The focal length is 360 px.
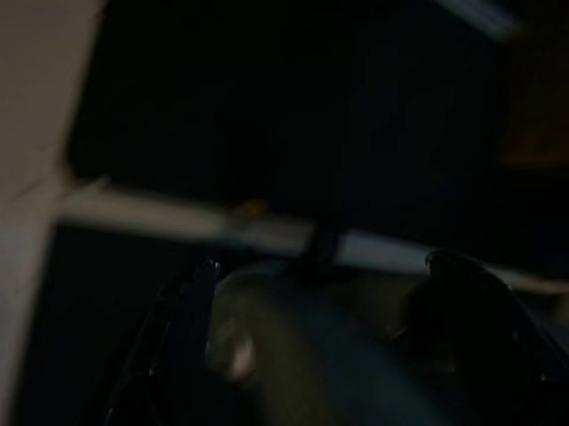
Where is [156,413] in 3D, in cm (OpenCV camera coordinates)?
(-2.5, 3.7, 6.7)

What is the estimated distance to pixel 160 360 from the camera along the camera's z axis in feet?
0.228

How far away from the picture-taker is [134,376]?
0.219 ft

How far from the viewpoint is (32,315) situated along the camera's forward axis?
469mm

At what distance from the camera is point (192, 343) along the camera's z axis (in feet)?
0.282

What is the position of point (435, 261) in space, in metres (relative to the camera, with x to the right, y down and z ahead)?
(0.045, 0.015, 0.112)

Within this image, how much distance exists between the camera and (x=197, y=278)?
0.095 meters

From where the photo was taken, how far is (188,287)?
0.088 metres

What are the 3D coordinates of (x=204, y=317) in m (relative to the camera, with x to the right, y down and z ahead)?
(-0.024, 0.029, 0.100)

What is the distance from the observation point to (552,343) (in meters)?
0.071

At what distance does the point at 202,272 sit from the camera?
0.326 ft

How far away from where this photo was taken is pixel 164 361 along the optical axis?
0.071m
